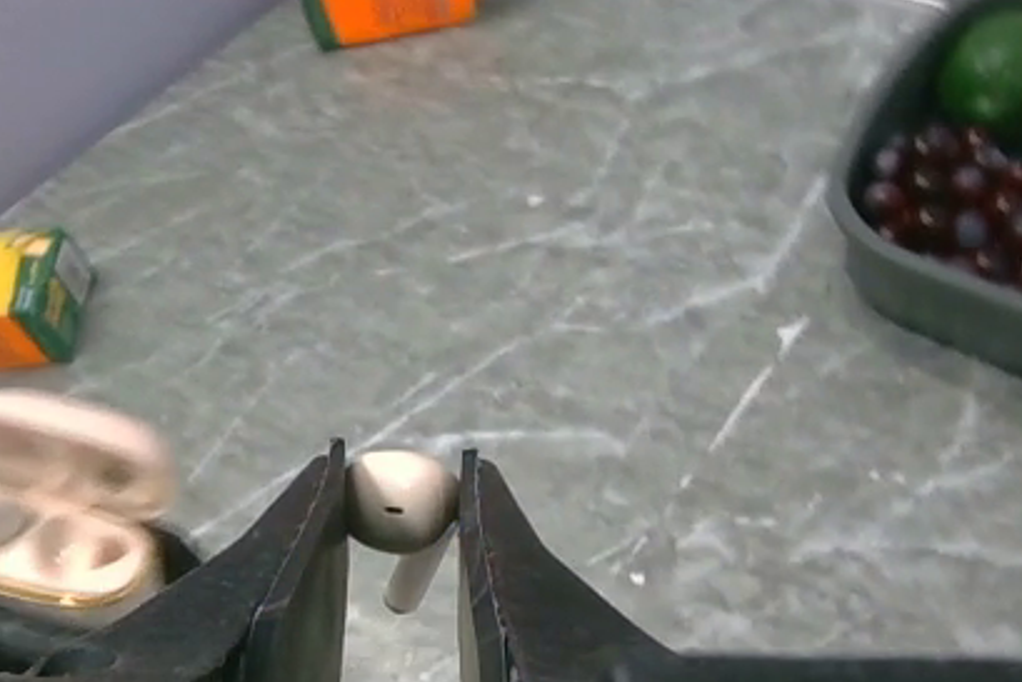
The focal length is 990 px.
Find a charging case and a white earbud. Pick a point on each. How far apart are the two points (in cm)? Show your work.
Charging case: pixel (66, 473), depth ≈ 21.1 cm
White earbud: pixel (401, 490), depth ≈ 13.3 cm
Difference in the image plane ≈ 7.5 cm
Depth difference = 21.1 - 13.3 = 7.8 cm
Total distance = √(difference in the image plane² + depth difference²) = √(7.5² + 7.8²) = 10.8 cm
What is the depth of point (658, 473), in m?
0.472
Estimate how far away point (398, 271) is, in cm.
58.8
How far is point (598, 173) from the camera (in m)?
0.610
